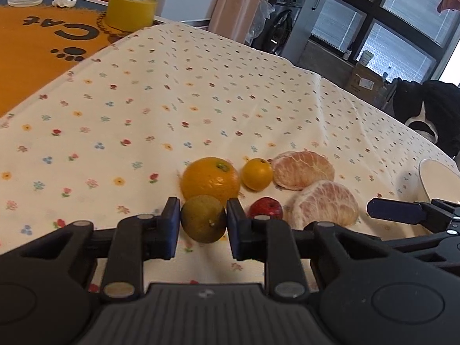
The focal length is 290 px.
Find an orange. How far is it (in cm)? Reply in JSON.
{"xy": [212, 177], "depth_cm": 18.4}
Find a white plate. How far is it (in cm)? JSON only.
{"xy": [439, 182], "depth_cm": 31.4}
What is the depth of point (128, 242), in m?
0.084
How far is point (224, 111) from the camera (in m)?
0.305
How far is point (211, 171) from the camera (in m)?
0.186
